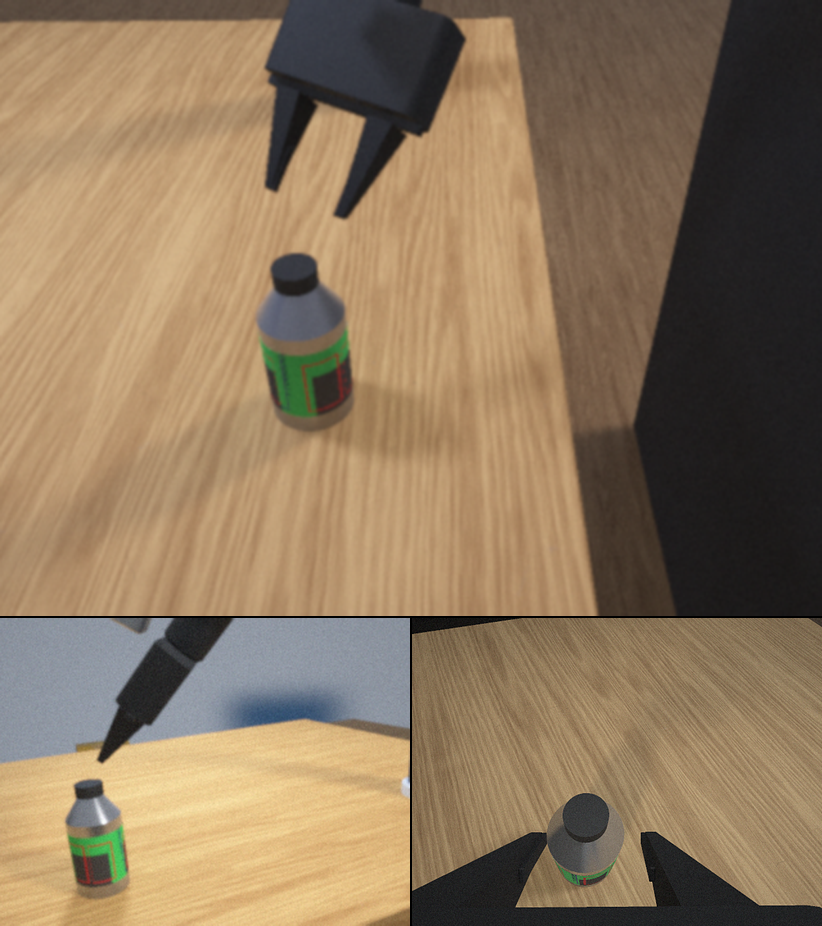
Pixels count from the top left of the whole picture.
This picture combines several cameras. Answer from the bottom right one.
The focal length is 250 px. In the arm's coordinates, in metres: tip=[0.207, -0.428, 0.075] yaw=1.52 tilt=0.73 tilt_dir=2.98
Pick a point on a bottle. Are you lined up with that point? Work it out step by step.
Bottle: pixel (585, 839)
Where the gripper would land if lowered straight down: (591, 863)
Error right in the image ≈ -0.005 m
Error up in the image ≈ 0.010 m
Image right, in the arm's axes = (cos(yaw), sin(yaw)) = (cos(1.52), sin(1.52)) = (0.051, 0.999)
Image up, in the arm's axes = (-sin(yaw), cos(yaw)) = (-0.999, 0.051)
Move = error right * image right + error up * image up = -0.005 * (0.051, 0.999) + 0.010 * (-0.999, 0.051) = (-0.010, -0.004) m
Goal = tip + move = (0.207, -0.428) + (-0.010, -0.004) = (0.197, -0.432) m
Length of the move = sqrt((-0.010)^2 + (-0.004)^2) = 0.011 m
Lined up (within 0.02 m)? 0.011 < 0.02, so yes
